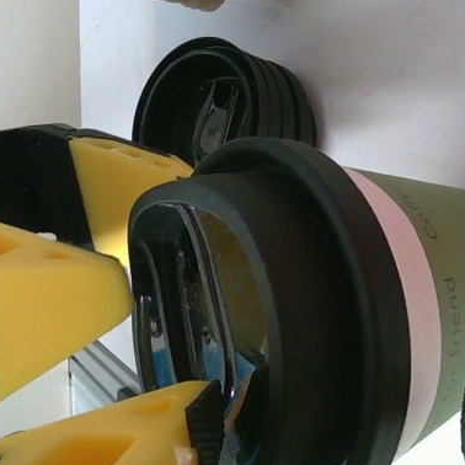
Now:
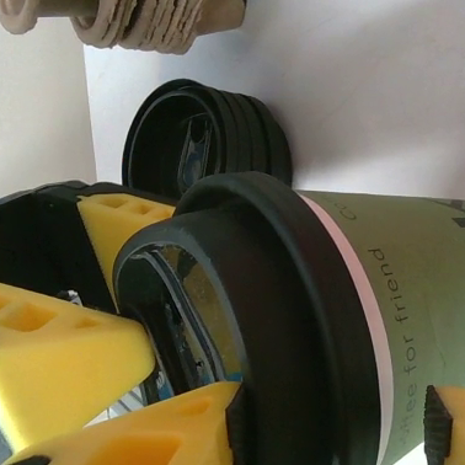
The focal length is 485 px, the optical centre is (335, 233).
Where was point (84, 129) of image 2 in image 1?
[71, 82]
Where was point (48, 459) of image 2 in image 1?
on the gripper
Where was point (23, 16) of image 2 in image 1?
out of view
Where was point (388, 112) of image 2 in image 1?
[435, 98]
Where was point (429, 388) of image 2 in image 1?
on the gripper
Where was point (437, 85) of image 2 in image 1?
out of view
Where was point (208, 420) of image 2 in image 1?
on the gripper
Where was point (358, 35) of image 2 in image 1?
[410, 13]
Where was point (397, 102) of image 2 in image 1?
[448, 89]
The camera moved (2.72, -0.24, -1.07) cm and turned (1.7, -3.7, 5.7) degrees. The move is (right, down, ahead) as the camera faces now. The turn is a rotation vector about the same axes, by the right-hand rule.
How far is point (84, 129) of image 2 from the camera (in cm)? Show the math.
Match in image 1: (71, 82)
Lens distortion: small
Corrected for the turn = (71, 82) rotated by (-1.7, 3.7, -5.7) degrees = (100, 127)
Parallax in x = 100 − 84 = 16 px
Pixels from centre = 100 − 335 = -235 px
Depth = (focal length × move right − pixels from centre × move ahead) / parallax = (485 × 2.72 − (-235) × (-1.07)) / 16 = (1319.2 − 251.45) / 16 = 1067.75 / 16 = 66.7 cm
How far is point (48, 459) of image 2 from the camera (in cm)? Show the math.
Match in image 1: it moves with the camera, so can't triangulate
Depth by eye ≈ 6.3 cm
